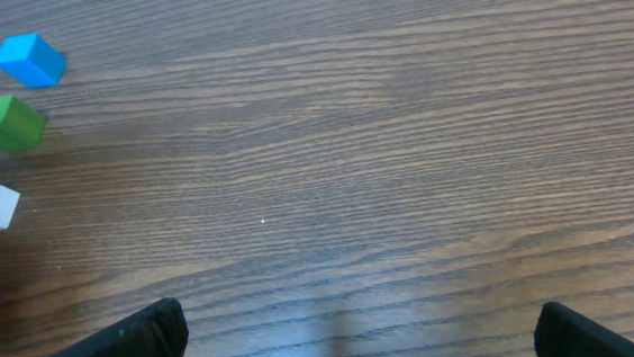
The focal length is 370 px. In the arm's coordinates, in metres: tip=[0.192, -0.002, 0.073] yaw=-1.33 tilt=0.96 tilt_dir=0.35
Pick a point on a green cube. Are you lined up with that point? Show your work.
Green cube: pixel (20, 119)
Going straight down, the gripper lands at: (383, 350)
Gap right in the picture: about -0.249 m
Gap up in the picture: about 0.142 m
Picture right, in the arm's axes = (cos(yaw), sin(yaw)) = (cos(-1.33), sin(-1.33)) = (0.238, -0.971)
Picture up, in the arm's axes = (-sin(yaw), cos(yaw)) = (0.971, 0.238)
Move = gap right * picture right + gap up * picture up = -0.249 * (0.238, -0.971) + 0.142 * (0.971, 0.238) = (0.079, 0.276) m
Target = tip + move = (0.192, -0.002) + (0.079, 0.276) = (0.271, 0.274) m
Distance to move = sqrt(0.079^2 + 0.276^2) = 0.287 m
Lined up (within 0.02 m)? 0.287 >= 0.02, so no
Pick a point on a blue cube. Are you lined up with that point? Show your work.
Blue cube: pixel (30, 61)
Going straight down, the gripper lands at: (383, 350)
Gap right in the picture: about -0.260 m
Gap up in the picture: about 0.194 m
Picture right, in the arm's axes = (cos(yaw), sin(yaw)) = (cos(-1.33), sin(-1.33)) = (0.238, -0.971)
Picture up, in the arm's axes = (-sin(yaw), cos(yaw)) = (0.971, 0.238)
Move = gap right * picture right + gap up * picture up = -0.260 * (0.238, -0.971) + 0.194 * (0.971, 0.238) = (0.126, 0.299) m
Target = tip + move = (0.192, -0.002) + (0.126, 0.299) = (0.318, 0.297) m
Distance to move = sqrt(0.126^2 + 0.299^2) = 0.324 m
Lined up (within 0.02 m)? 0.324 >= 0.02, so no
